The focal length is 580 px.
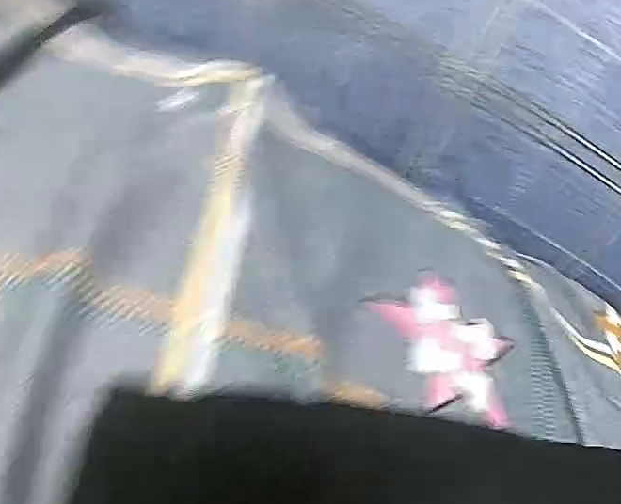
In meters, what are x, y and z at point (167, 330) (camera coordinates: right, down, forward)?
(-0.058, 0.030, 0.228)

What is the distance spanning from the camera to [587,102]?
376 millimetres

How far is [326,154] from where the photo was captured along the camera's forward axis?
1.263 ft

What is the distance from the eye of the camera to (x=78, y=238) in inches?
9.46

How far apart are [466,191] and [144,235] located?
26.0 cm

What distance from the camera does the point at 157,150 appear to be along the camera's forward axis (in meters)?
0.302

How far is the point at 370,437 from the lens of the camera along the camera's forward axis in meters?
0.183

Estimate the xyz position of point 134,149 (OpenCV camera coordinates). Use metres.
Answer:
(-0.092, -0.058, 0.297)

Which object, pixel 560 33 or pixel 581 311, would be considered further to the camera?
pixel 581 311

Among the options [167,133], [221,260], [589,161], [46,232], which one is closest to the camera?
[46,232]

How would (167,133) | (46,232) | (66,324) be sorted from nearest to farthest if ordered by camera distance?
(66,324)
(46,232)
(167,133)

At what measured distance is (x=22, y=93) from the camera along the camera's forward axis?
30.0 centimetres

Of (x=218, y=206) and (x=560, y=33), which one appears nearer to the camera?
(x=218, y=206)

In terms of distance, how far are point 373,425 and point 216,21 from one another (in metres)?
0.317

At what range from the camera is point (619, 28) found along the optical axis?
0.352 m

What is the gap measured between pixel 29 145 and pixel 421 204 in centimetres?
25.6

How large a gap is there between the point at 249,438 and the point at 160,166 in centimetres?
17.5

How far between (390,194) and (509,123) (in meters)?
0.104

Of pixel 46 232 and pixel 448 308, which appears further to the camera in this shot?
pixel 448 308

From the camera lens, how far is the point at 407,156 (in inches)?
16.67

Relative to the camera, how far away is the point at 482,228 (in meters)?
0.427

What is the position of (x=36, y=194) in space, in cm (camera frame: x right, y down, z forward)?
(-12.7, -3.3, 25.1)

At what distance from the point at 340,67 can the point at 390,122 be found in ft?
0.178
